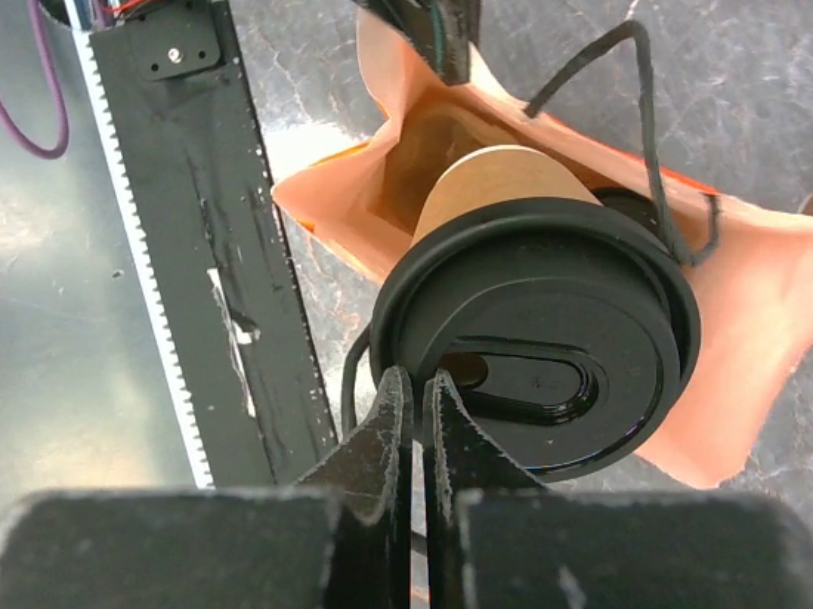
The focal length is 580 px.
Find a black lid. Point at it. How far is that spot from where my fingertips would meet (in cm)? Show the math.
Where the fingertips would meet: at (421, 383), depth ≈ 14.9 cm
Black lid: at (558, 308), depth ≈ 13.6 cm
Ahead = object depth − fingertip depth = 13.6 − 14.9 = -1.3 cm
Right of the fingertips ≈ 3.2 cm
Down from the fingertips ≈ -1.9 cm
Distance = √(ahead² + right² + down²) = √((-1.3)² + 3.2² + (-1.9)²) = 3.9 cm
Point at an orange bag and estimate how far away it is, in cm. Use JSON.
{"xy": [772, 287], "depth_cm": 22.5}
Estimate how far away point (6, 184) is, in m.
0.483
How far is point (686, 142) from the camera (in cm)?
46.6
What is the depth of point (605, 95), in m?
0.464
